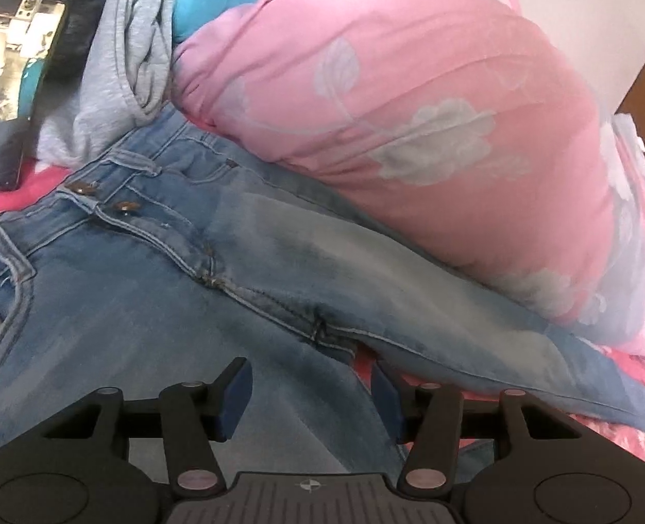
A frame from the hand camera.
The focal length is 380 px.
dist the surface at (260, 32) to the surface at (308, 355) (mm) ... 275
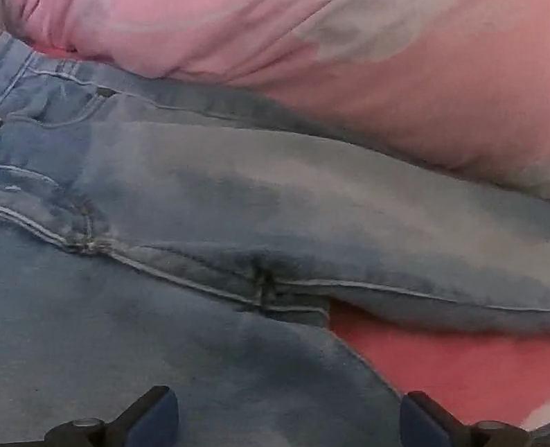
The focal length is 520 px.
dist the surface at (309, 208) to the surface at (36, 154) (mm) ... 135
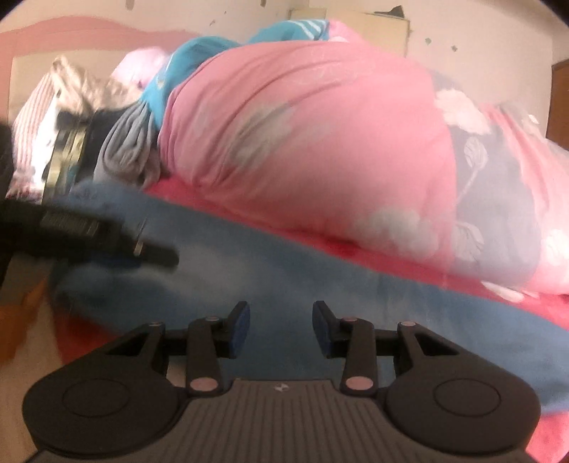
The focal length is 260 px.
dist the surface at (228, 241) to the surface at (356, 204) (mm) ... 152
